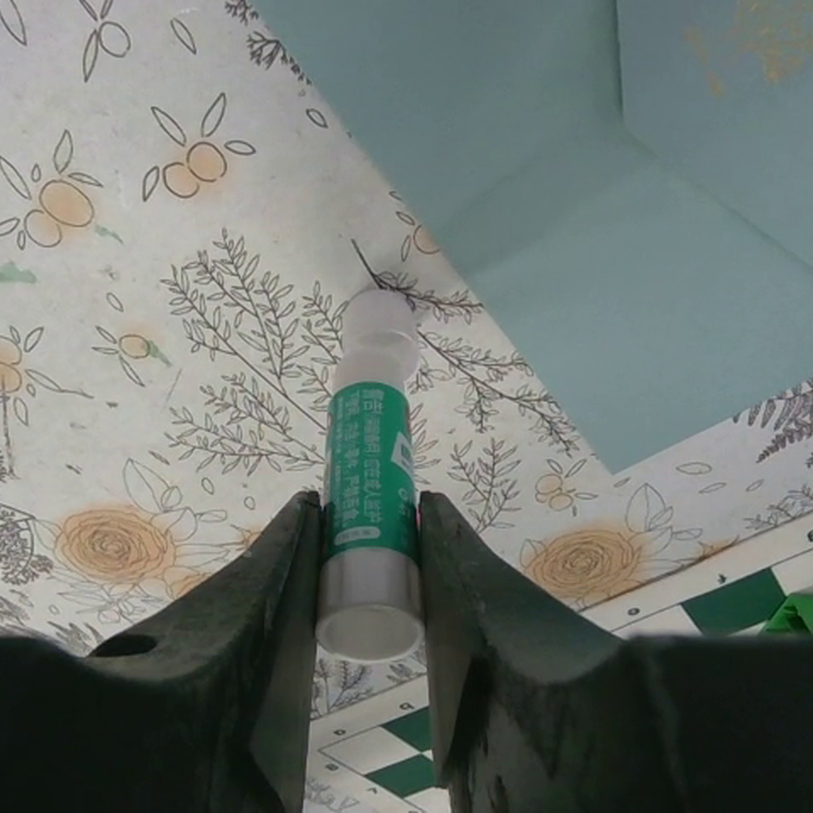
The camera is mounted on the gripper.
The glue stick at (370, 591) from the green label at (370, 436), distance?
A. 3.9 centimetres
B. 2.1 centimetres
A. 3.9 centimetres
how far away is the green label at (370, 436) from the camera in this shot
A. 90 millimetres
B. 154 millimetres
B. 154 millimetres
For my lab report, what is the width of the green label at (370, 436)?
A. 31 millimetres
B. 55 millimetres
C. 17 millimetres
C. 17 millimetres
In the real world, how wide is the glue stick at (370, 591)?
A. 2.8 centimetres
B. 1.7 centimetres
B. 1.7 centimetres
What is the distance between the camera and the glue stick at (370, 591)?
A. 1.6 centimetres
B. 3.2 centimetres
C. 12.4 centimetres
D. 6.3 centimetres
C. 12.4 centimetres
